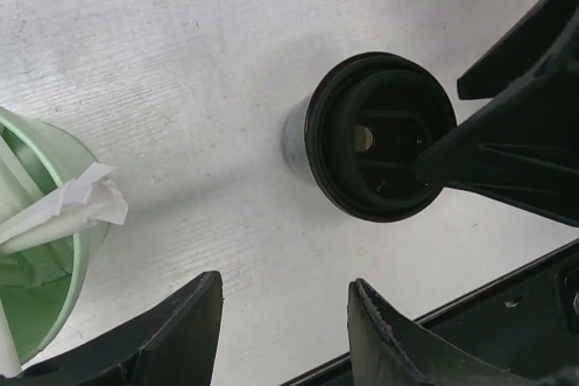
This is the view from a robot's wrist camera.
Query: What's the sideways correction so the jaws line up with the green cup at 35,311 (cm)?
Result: Around 9.9 centimetres left.
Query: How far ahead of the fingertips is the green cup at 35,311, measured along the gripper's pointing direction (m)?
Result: That'd be 0.007 metres.
